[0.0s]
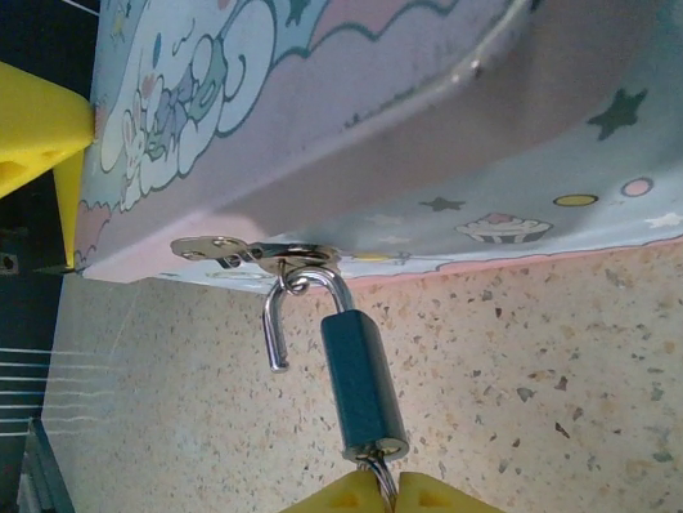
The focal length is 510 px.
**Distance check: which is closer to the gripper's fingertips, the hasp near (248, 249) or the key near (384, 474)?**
the key

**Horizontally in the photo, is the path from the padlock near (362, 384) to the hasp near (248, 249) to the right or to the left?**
left

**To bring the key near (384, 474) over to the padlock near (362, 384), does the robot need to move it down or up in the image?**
up

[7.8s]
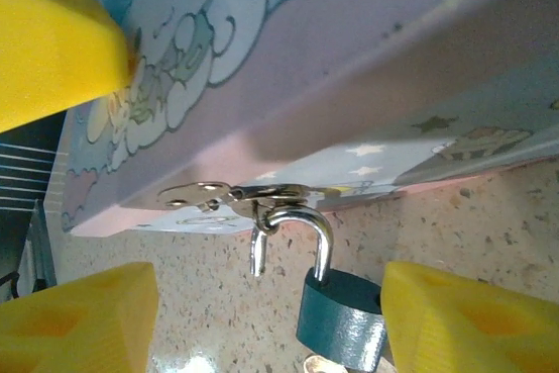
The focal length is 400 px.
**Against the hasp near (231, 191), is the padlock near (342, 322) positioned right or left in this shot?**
right

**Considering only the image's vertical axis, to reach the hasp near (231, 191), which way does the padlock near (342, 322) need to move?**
up

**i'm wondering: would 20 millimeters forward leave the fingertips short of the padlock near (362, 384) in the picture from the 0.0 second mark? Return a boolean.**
false

